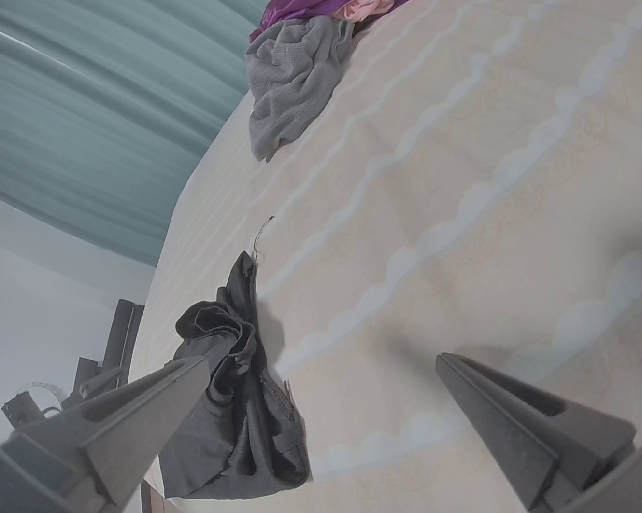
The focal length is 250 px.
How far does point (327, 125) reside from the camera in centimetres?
26.7

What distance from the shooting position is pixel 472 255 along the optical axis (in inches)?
4.47

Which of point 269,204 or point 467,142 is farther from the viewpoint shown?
point 269,204

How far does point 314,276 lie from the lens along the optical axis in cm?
19.9

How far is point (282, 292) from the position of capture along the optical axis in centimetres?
22.3

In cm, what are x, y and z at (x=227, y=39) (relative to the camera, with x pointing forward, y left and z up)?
(103.5, 51.6, 119.0)

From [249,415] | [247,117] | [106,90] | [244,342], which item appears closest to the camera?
[249,415]

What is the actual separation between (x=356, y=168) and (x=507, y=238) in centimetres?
13.4

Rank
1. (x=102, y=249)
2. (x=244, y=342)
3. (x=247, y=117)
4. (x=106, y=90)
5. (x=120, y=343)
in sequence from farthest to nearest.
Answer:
(x=102, y=249), (x=120, y=343), (x=106, y=90), (x=247, y=117), (x=244, y=342)

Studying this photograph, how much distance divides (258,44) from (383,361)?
406mm

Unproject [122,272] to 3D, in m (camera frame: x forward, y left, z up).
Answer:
(2.124, 1.999, -0.197)

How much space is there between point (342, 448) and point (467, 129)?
0.680 feet

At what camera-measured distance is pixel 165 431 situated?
63mm

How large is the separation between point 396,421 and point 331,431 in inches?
1.84

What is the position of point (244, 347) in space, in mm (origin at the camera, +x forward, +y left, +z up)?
(198, 63, -76)

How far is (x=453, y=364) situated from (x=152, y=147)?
1.989 m

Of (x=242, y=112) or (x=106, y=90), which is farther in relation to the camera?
(x=106, y=90)

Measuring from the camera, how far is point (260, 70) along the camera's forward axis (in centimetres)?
27.7

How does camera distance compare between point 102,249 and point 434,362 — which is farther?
point 102,249

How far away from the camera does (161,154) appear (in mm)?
1493

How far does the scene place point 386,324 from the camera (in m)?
0.138

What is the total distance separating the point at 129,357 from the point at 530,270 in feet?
8.729

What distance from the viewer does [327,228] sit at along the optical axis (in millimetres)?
205
